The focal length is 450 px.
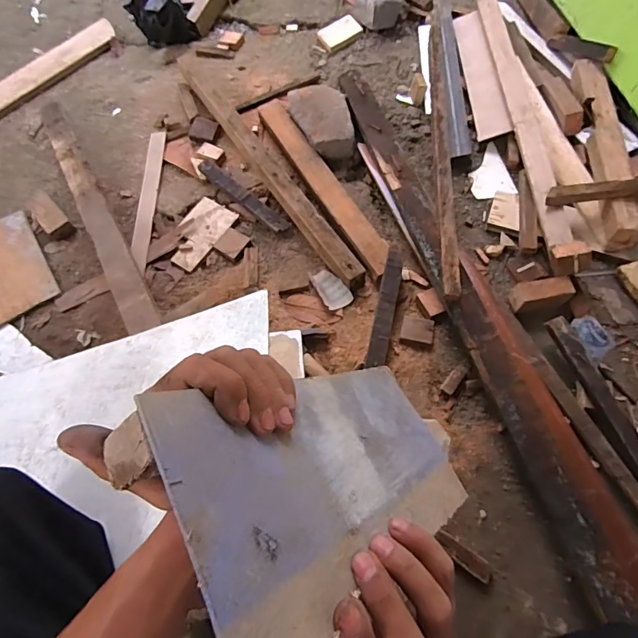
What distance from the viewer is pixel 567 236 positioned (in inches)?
34.45

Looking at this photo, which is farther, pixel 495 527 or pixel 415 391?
pixel 415 391

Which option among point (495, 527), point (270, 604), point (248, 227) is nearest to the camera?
point (270, 604)

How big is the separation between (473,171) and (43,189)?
102.1 cm

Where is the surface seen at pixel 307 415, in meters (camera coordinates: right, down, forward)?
(-0.008, 0.064, 0.296)

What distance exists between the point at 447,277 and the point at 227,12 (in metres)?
1.207

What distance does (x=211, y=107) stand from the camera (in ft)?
3.695

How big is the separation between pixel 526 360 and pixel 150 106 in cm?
111.0

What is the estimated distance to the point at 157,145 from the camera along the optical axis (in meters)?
1.127

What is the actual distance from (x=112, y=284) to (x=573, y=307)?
2.923ft

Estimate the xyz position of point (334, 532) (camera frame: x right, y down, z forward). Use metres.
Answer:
(0.009, 0.118, 0.249)

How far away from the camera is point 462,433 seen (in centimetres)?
79.8

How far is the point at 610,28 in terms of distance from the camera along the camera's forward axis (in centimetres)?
106.1

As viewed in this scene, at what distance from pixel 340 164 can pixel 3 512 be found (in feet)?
3.022

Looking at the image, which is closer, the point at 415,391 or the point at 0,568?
the point at 0,568

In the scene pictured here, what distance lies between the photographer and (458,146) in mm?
1032

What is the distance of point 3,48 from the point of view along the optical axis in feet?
4.480

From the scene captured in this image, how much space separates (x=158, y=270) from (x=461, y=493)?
0.801 meters

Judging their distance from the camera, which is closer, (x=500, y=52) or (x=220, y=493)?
(x=220, y=493)

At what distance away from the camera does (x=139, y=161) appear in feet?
3.720

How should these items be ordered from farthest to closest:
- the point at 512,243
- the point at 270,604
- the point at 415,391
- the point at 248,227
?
1. the point at 248,227
2. the point at 512,243
3. the point at 415,391
4. the point at 270,604

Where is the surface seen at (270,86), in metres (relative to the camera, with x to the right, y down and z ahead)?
(-0.132, -0.630, 1.221)

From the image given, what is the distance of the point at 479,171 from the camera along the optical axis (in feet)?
3.443
